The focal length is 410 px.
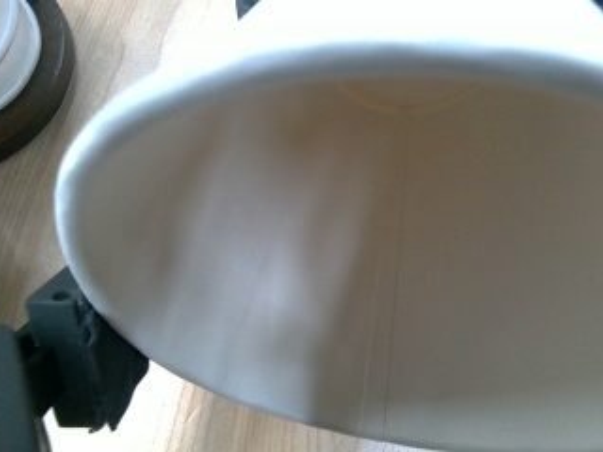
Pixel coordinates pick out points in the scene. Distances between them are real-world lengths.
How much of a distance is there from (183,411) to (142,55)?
148 mm

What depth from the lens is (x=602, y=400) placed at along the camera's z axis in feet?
0.216

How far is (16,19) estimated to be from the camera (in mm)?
147

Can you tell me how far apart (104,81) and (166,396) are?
13.1 cm

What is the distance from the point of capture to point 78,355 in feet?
0.206

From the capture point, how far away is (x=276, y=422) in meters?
0.150

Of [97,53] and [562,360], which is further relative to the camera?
[97,53]

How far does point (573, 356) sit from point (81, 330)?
82 millimetres

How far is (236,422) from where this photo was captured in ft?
0.487

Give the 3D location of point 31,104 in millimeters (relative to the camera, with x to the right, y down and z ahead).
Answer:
(-104, -47, 158)

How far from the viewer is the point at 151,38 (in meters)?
0.183

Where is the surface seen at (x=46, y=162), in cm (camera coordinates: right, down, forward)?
(-10.1, -2.5, 16.4)

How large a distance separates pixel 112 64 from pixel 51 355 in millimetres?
153

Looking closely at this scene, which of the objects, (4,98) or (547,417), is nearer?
(547,417)

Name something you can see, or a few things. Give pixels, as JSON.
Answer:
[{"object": "cup", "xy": [402, 255]}]

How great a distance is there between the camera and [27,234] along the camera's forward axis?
156 millimetres

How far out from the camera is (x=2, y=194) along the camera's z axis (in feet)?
0.521

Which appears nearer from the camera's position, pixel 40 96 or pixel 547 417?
pixel 547 417
